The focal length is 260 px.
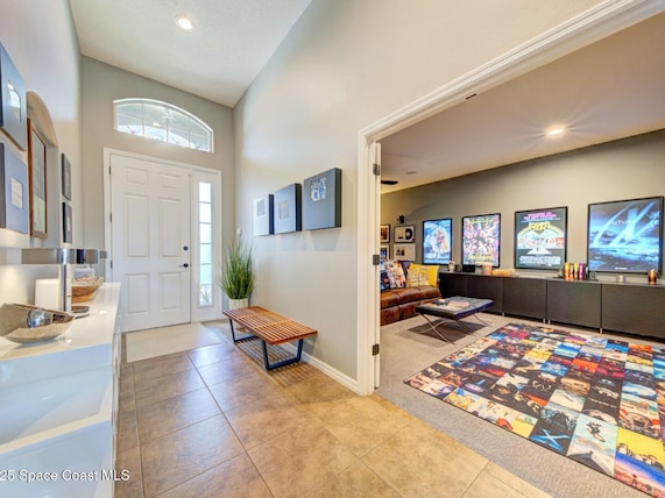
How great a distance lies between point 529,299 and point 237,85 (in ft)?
17.5

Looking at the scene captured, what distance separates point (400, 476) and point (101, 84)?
4.97 meters

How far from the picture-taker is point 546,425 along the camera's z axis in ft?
5.32

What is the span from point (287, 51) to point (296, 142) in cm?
103

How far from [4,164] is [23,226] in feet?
1.19

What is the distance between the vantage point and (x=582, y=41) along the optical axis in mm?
1047

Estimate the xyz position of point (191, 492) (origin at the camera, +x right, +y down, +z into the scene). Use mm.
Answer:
(-652, 1137, 1264)

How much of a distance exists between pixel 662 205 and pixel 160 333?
6465 millimetres

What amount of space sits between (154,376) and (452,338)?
318 cm

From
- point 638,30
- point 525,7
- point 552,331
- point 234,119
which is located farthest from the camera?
point 234,119

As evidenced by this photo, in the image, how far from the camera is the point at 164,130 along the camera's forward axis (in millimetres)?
3853

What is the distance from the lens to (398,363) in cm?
255

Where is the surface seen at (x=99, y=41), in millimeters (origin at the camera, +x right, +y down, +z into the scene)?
(-2554, -2292, 3032)

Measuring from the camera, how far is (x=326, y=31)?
2.34 meters

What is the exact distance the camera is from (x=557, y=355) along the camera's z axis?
104 inches

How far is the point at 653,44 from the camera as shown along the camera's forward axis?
1.75 meters

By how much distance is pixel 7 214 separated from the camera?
106 centimetres

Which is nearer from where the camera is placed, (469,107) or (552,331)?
(469,107)

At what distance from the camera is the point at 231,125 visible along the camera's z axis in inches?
171

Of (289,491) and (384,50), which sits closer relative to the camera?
(289,491)

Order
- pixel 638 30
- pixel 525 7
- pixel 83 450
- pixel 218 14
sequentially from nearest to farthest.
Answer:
1. pixel 83 450
2. pixel 525 7
3. pixel 638 30
4. pixel 218 14

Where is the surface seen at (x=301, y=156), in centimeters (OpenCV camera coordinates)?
(-31, -94, 271)

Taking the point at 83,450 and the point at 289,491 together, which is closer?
the point at 83,450
